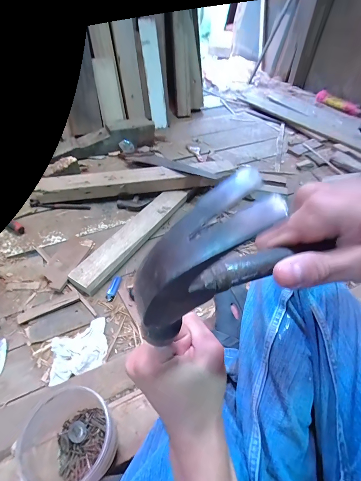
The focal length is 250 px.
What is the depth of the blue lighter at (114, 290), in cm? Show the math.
Edge pixels: (119, 276), (107, 301)
Real size ≈ 7.9 cm
Size in the image = √((119 - 107)² + (301 - 276)²) = 28 px
Distance = focal length × real size / size in the image = 250 × 7.9 / 28 = 70.5 cm
